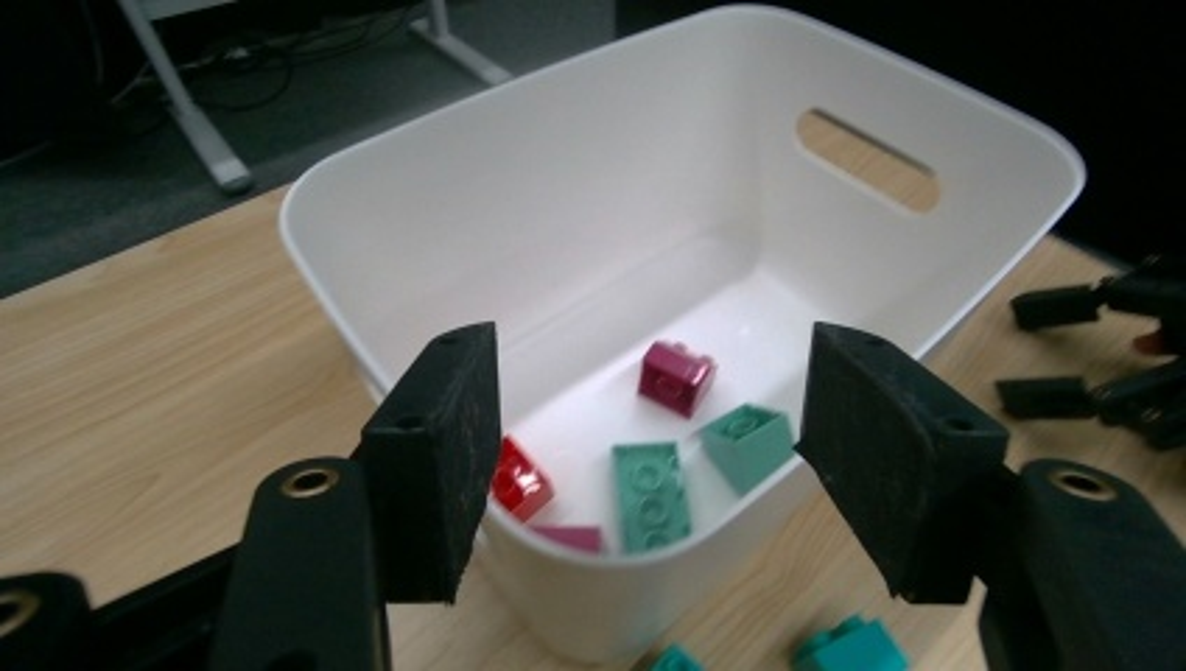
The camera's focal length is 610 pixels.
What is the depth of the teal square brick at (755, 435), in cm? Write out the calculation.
True span ≈ 4.1 cm
Edge pixels: (716, 467), (782, 414)
Span in the image = √((782 − 716)² + (467 − 414)²) = 85 px
Distance = focal length × true span / span in the image = 610 × 4.1 / 85 = 29.4 cm
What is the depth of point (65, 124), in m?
1.275
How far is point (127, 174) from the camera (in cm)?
144.7
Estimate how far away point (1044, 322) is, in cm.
35.8
